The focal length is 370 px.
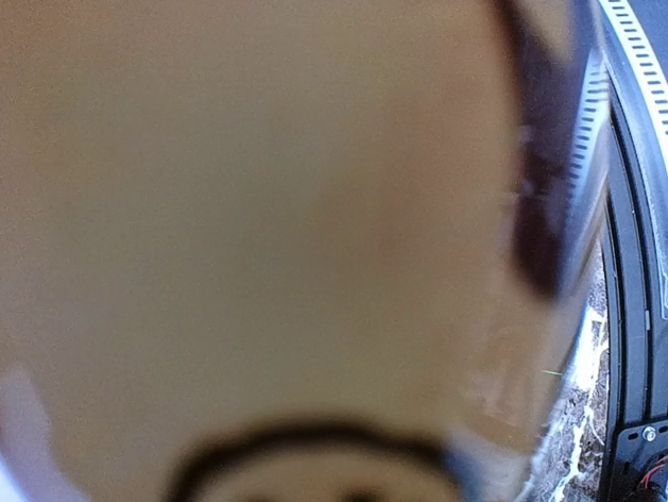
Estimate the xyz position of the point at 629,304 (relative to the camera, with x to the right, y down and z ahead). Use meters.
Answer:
(0.265, 0.048, 0.250)

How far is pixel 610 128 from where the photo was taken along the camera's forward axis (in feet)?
0.862

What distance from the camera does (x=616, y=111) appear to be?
0.851ft

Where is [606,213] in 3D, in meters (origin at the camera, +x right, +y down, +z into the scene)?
(0.247, -0.034, 0.265)

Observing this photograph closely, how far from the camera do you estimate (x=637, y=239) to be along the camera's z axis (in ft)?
0.825

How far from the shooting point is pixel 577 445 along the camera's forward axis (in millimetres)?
255

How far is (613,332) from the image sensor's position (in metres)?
0.254

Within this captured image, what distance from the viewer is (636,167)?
25.2 cm

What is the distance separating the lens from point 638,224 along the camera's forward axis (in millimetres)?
252

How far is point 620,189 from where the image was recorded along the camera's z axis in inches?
10.17

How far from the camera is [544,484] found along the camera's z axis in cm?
26.2

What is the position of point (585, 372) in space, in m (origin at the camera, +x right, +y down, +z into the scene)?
(0.226, 0.109, 0.261)
